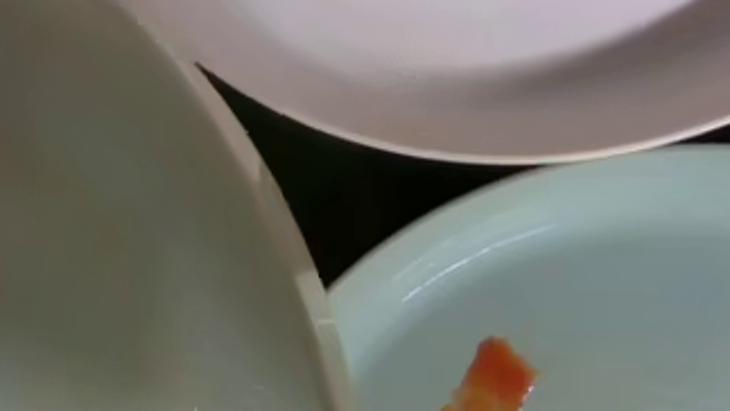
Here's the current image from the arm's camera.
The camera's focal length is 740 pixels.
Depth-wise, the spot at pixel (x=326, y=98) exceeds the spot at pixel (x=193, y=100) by 2.5 cm.
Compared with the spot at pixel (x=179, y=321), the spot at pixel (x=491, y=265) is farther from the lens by 2.0 cm.
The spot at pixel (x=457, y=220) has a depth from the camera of 13.8 cm.
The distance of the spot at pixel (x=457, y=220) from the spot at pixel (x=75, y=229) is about 6.9 cm.
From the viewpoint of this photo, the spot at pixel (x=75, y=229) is 12.8 cm away.
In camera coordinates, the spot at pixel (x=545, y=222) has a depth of 14.0 cm.
